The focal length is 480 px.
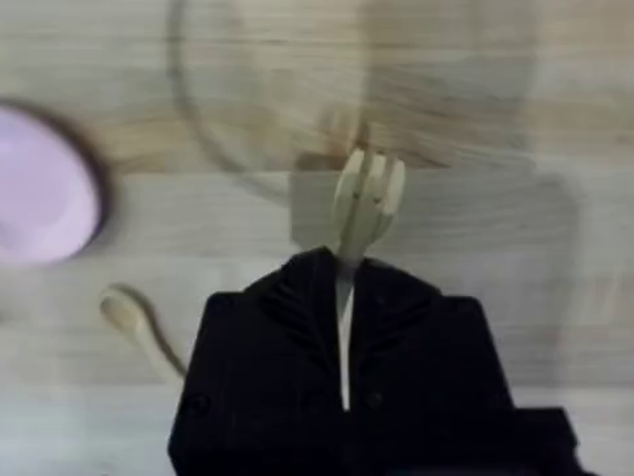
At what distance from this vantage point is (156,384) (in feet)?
0.984

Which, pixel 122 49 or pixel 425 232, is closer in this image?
pixel 122 49

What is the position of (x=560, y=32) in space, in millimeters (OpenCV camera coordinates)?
(98, -83, 188)

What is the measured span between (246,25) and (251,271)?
11.9 centimetres

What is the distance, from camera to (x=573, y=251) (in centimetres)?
23.6

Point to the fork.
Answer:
(362,210)

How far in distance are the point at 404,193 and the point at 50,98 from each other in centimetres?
16.5

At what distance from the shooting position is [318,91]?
0.208 metres

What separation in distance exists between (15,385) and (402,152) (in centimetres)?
27.5

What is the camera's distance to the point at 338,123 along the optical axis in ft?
0.701

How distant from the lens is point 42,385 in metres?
0.307

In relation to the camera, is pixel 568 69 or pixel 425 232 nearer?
pixel 568 69

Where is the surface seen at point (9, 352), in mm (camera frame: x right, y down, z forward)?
(-181, 68, 296)

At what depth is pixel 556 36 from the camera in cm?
18.9

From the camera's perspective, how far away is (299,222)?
23.9cm

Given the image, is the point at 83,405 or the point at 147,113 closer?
the point at 147,113

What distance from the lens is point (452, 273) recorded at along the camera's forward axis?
0.810ft

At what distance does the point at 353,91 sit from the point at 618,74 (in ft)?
0.364
